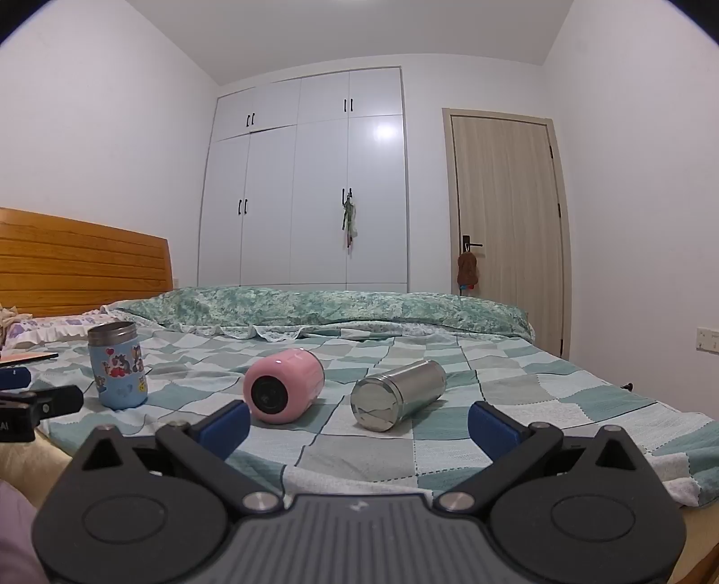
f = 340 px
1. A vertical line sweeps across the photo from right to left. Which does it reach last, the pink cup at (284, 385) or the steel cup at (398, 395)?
the pink cup
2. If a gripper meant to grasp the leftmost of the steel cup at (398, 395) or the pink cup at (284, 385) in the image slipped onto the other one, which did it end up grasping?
the steel cup
